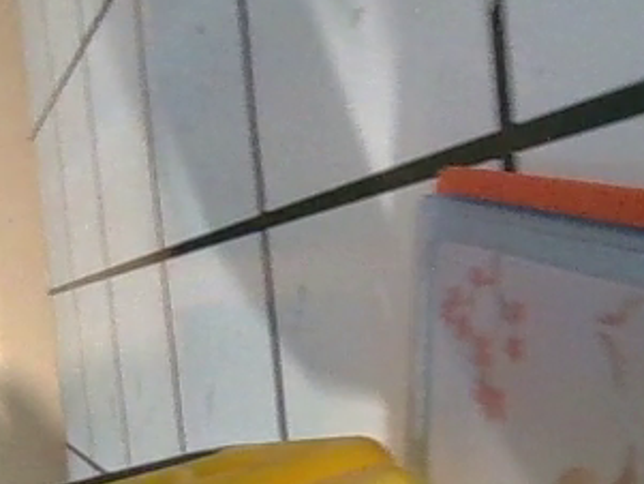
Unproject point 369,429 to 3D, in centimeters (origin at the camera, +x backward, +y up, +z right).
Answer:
(-16.6, -3.7, 0.9)

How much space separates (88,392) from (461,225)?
39.2 cm

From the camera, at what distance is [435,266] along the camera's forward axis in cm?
12.3

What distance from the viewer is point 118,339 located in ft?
1.27

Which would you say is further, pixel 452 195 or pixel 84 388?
pixel 84 388

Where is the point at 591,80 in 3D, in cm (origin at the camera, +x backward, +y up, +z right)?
(-10.5, 2.0, 3.4)

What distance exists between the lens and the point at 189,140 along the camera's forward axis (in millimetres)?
264

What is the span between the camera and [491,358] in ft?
0.36

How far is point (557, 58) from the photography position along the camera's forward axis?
0.11m

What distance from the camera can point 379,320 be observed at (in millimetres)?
160

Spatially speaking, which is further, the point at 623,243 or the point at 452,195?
the point at 452,195

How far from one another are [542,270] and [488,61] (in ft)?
0.12

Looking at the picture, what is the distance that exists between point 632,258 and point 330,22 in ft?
0.33

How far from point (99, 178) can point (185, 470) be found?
266mm

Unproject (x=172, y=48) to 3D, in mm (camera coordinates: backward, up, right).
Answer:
(-273, 58, -44)

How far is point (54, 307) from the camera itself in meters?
0.57

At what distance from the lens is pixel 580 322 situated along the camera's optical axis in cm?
9.4

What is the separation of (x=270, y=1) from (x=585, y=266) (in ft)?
0.41

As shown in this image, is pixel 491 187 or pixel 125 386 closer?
pixel 491 187

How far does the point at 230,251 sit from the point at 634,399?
161 millimetres

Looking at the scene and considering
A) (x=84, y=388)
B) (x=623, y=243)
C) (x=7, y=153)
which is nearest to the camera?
(x=623, y=243)

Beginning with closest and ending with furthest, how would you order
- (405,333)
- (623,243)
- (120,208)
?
(623,243) < (405,333) < (120,208)

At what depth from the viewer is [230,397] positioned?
24.5 cm
